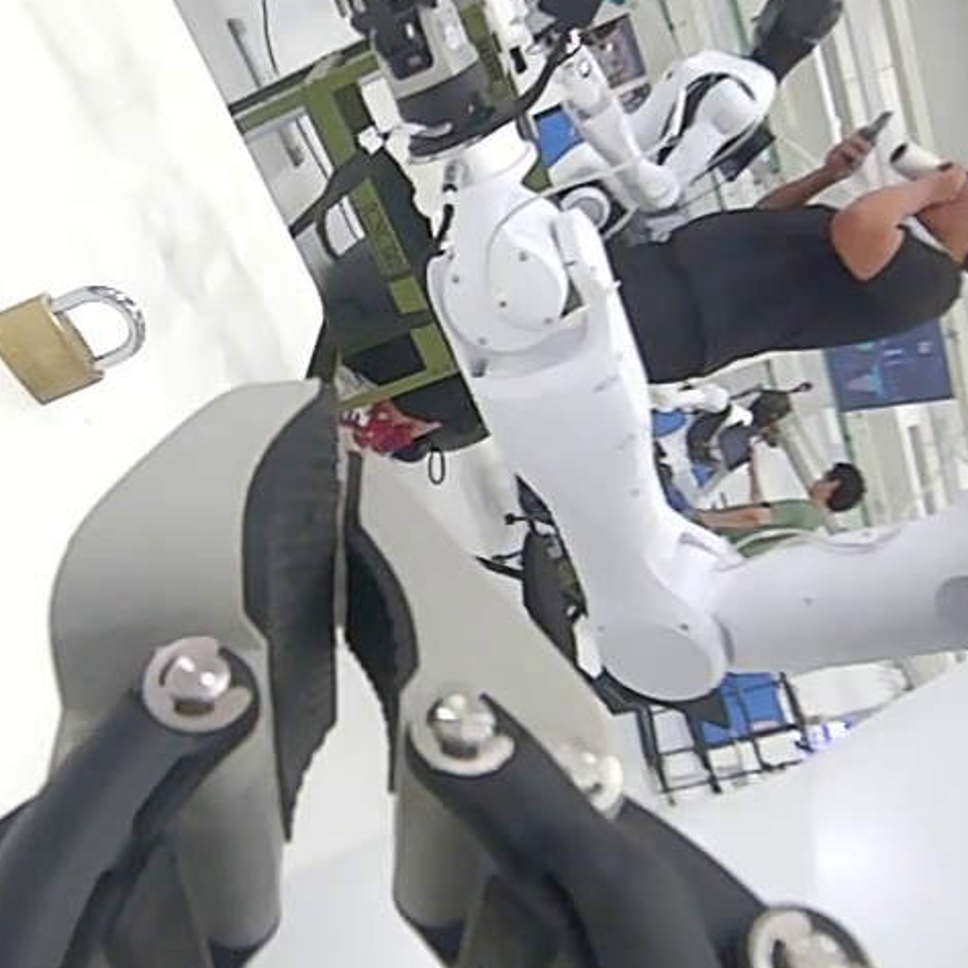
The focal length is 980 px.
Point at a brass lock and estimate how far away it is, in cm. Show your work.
Location: (31, 335)
Opposite edges: (51, 296), (88, 387)
Apparent size = sqrt((88 - 51)^2 + (387 - 296)^2) = 98 px
Real size ≈ 4.1 cm
Depth = focal length * real size / apparent size = 980 * 4.1 / 98 = 41.0 cm
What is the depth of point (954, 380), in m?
5.71
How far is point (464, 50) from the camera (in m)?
0.55
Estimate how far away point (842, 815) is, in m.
0.42
